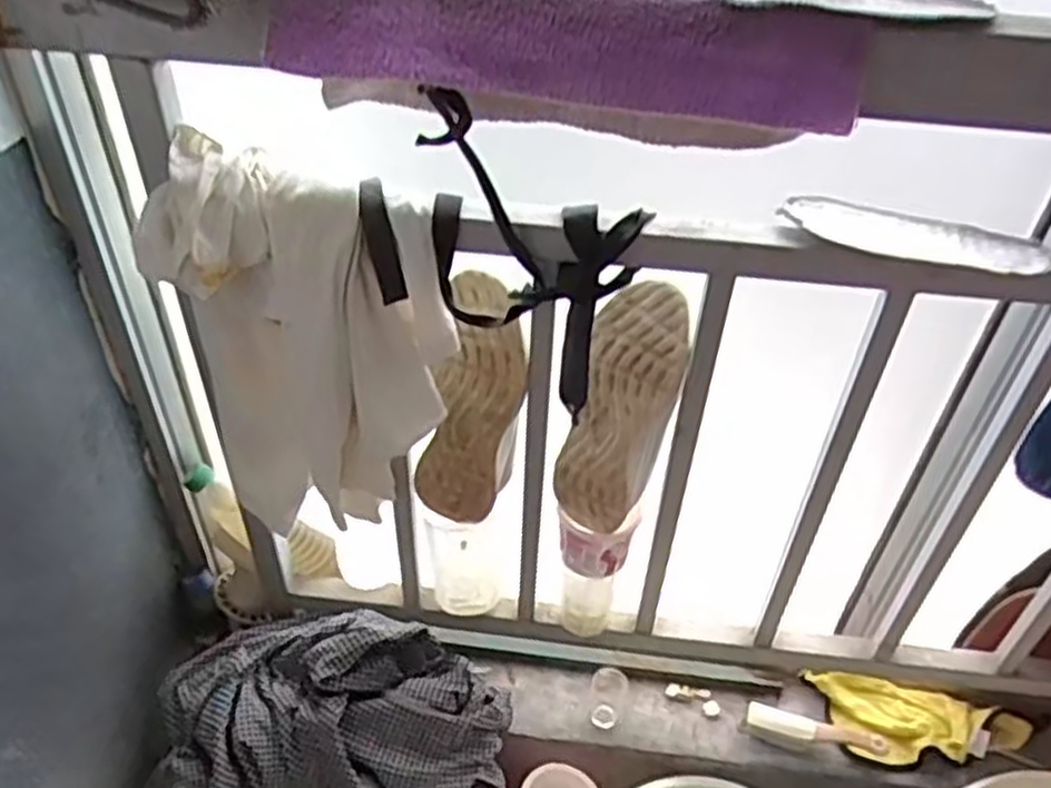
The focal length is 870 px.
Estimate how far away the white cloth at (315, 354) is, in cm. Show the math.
Endpoints: (269, 152), (272, 533)
Physical size ≈ 31.5 cm
Apparent size = sqrt((272 - 269)^2 + (533 - 152)^2) = 381 px
Depth = focal length * physical size / apparent size = 870 * 31.5 / 381 = 71.9 cm
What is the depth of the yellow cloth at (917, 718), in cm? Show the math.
Endpoints: (800, 675), (1034, 730)
Physical size ≈ 28.2 cm
Apparent size = sqrt((1034 - 800)^2 + (730 - 675)^2) = 240 px
Depth = focal length * physical size / apparent size = 870 * 28.2 / 240 = 102.2 cm
